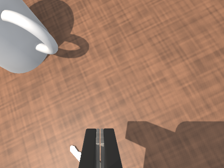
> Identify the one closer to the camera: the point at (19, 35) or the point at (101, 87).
The point at (19, 35).
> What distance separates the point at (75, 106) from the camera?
0.222 m.
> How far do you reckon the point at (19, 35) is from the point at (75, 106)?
0.093 m.
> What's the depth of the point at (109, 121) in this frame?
0.212 m.
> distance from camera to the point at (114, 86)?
0.222 m.
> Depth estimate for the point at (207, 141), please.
0.194 m.
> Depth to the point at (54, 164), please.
0.208 m.
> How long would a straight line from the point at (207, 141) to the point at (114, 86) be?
0.102 m.
